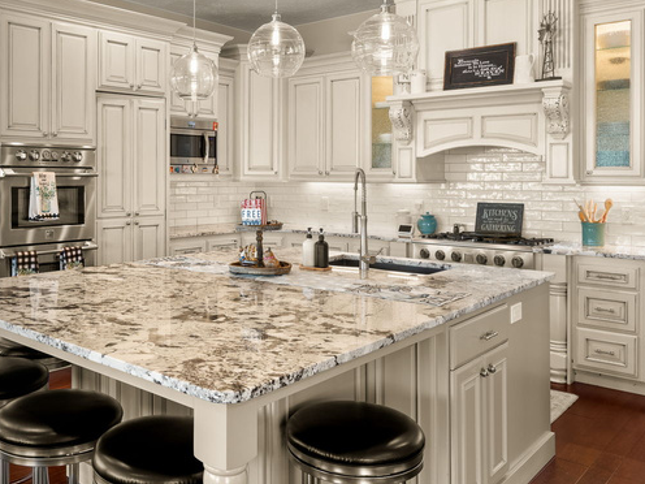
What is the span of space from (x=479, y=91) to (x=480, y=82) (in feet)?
0.33

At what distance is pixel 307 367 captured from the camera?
5.49 ft

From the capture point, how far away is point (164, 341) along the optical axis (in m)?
1.88

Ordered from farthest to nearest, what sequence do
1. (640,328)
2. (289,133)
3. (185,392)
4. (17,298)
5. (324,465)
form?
(289,133), (640,328), (17,298), (324,465), (185,392)

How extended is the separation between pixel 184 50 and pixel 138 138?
96cm

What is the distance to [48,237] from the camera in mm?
4384

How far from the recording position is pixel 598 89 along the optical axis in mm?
4792

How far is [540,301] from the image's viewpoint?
129 inches

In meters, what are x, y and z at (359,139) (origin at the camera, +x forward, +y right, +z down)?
(6.04, 0.32, -0.98)

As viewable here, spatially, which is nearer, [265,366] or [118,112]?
[265,366]

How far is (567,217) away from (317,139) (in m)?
2.31

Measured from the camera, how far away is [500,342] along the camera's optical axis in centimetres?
289

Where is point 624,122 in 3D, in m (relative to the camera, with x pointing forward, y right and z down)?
(4.75, 2.06, -0.86)

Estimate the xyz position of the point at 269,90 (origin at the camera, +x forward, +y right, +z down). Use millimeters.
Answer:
(6419, -555, -1573)

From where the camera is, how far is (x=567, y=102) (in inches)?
188

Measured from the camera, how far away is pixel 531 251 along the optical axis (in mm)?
4794

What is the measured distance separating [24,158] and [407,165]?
3166 millimetres

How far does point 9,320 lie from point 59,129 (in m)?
2.77

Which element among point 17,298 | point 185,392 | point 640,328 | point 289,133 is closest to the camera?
point 185,392

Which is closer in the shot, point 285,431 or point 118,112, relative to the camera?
point 285,431

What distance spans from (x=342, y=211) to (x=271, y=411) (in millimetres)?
4458

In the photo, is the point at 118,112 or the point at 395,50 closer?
the point at 395,50

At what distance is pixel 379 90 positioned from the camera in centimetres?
585
